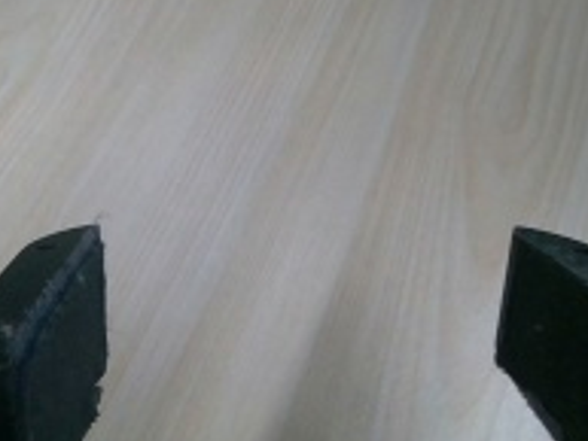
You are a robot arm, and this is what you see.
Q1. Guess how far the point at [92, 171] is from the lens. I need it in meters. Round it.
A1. around 0.20 meters

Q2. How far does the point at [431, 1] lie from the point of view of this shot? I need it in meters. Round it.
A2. around 0.25 meters

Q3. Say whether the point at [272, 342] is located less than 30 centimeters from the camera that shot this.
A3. yes

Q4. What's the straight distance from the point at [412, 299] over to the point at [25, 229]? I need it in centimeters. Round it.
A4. around 11 centimeters

